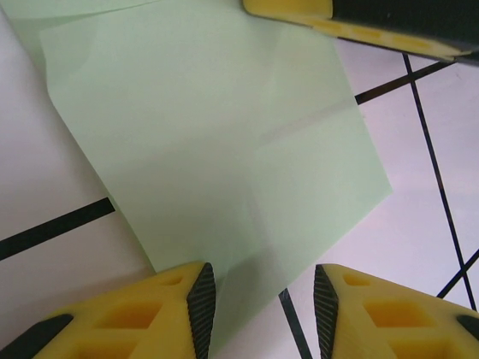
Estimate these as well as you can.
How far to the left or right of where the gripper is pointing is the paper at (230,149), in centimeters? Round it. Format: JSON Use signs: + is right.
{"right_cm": -1}
